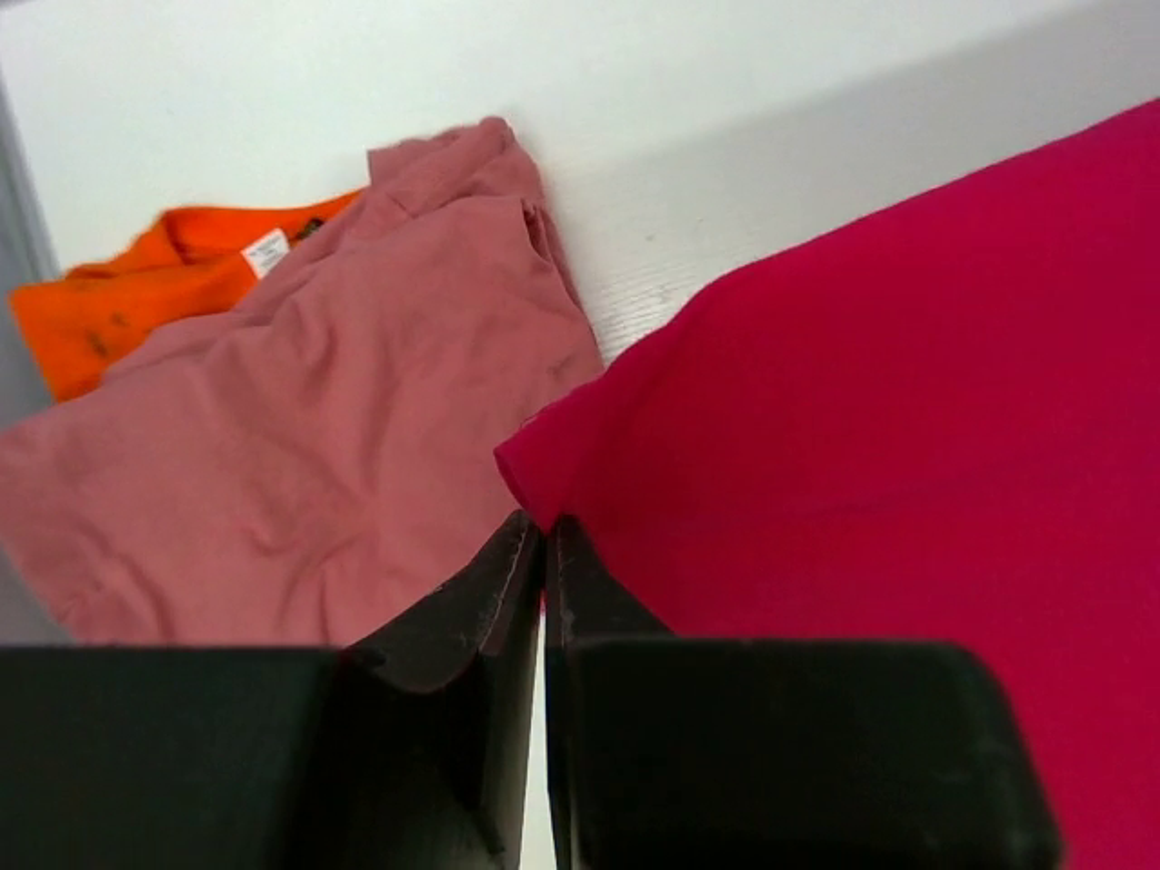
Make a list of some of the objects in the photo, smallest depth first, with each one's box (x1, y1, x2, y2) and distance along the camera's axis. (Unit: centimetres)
pink cloth: [0, 120, 600, 645], 34.0 cm
orange cloth: [9, 192, 357, 401], 36.6 cm

